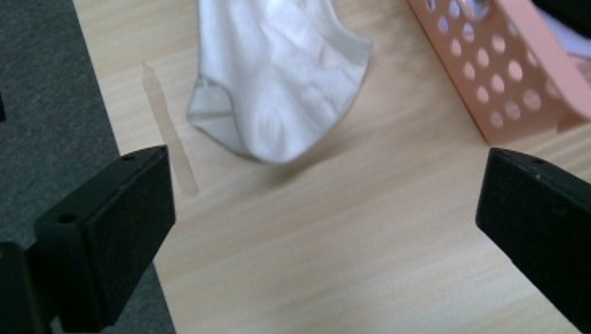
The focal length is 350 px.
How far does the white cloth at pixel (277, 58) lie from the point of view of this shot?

7.9 in

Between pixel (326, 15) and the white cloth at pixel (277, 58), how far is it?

1.9 in

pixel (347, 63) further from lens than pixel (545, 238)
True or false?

True

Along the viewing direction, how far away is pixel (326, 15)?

8.5 in

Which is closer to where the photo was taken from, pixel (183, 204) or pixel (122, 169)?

Pixel (122, 169)

